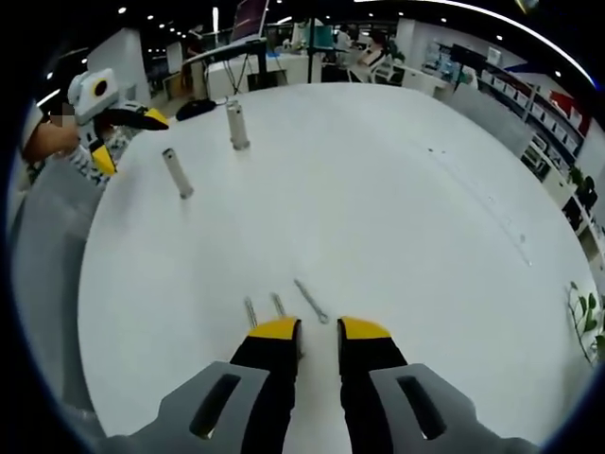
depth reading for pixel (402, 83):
241.6 cm.
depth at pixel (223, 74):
133.9 cm.
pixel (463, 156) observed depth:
30.3 cm.
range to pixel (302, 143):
26.9 cm.
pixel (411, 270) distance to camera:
15.5 cm.
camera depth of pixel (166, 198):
19.9 cm.
